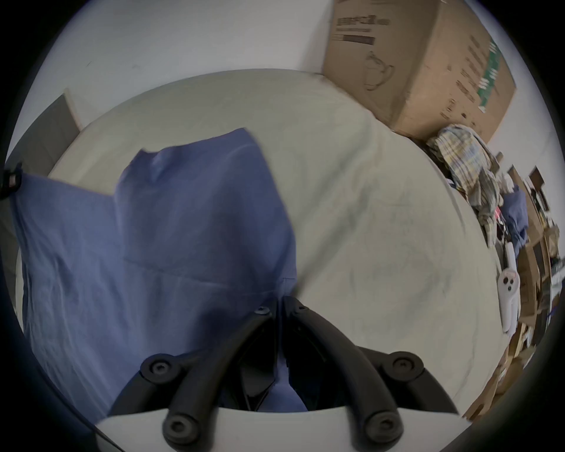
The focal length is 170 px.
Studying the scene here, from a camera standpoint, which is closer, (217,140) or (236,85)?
(217,140)

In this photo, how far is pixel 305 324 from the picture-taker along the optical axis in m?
0.070

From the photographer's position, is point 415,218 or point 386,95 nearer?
point 415,218

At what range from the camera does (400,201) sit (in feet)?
0.564

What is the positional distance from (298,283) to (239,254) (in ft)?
0.165

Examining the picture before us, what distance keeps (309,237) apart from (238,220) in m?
0.061

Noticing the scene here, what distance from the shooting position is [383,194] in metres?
0.173

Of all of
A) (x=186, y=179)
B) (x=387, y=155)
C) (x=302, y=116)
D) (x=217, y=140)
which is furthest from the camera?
(x=302, y=116)

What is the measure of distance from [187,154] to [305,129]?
0.168 metres

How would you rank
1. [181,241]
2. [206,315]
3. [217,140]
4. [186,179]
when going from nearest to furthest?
1. [206,315]
2. [181,241]
3. [186,179]
4. [217,140]

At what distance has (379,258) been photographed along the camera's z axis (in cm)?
13.4

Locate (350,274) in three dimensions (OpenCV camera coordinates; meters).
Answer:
(0.055, 0.039, 0.125)

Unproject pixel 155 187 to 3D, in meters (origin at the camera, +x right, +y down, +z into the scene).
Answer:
(-0.137, -0.042, 0.142)

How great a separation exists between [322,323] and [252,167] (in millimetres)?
154

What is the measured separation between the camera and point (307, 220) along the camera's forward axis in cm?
14.6

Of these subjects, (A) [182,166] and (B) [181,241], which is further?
(A) [182,166]

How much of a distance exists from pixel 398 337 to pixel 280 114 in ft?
1.109

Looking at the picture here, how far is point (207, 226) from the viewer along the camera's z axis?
13.2 centimetres

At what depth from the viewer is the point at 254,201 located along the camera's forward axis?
0.148m

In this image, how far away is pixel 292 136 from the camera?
211 millimetres

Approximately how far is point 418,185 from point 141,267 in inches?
13.87

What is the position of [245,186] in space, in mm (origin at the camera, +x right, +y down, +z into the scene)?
(-35, -39, 154)

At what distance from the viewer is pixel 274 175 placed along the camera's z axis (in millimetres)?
169
